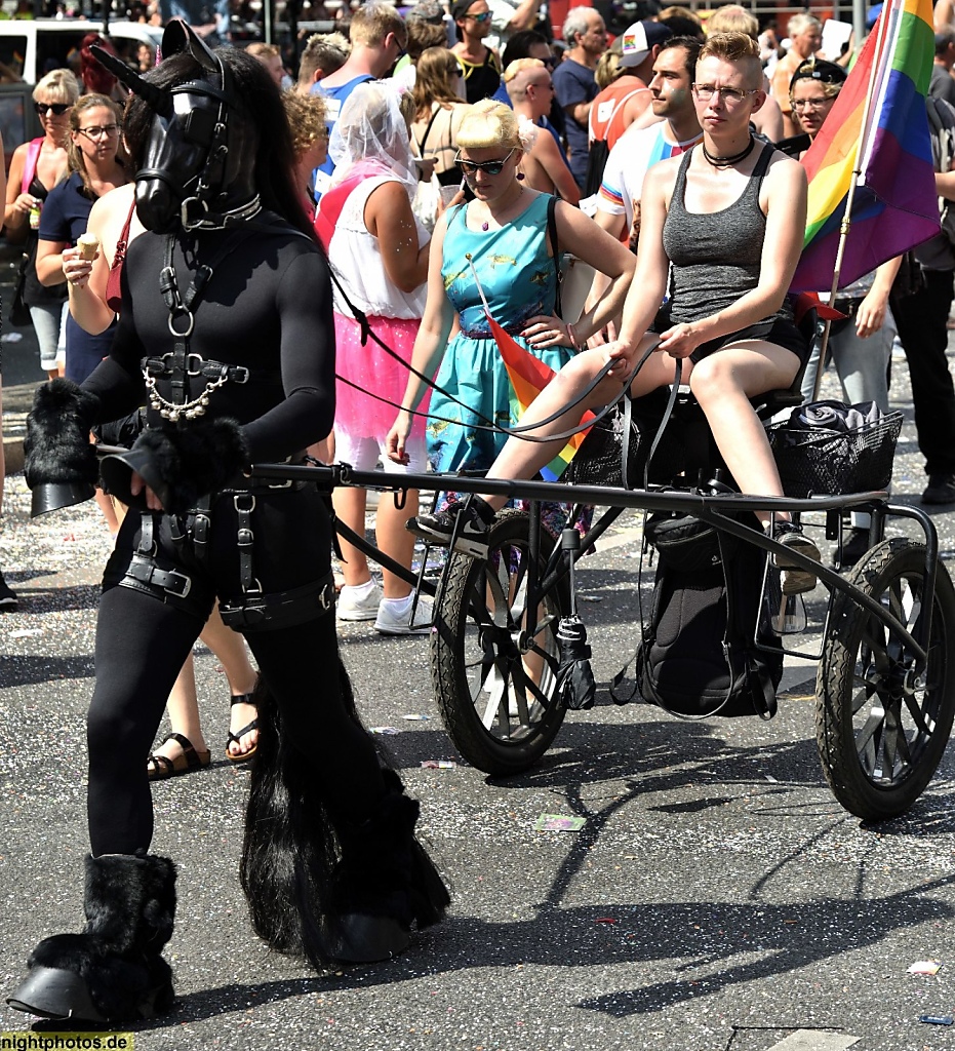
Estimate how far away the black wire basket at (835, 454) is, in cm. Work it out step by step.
Edge pixels: (768, 433), (900, 432)
True size ≈ 37.0 cm
Size in the image = √((900 − 768)² + (433 − 432)²) = 132 px
Focal length ≈ 3330 px
Distance = focal length × true size ÷ size in the image = 3330 × 37.0 ÷ 132 = 933.4 cm
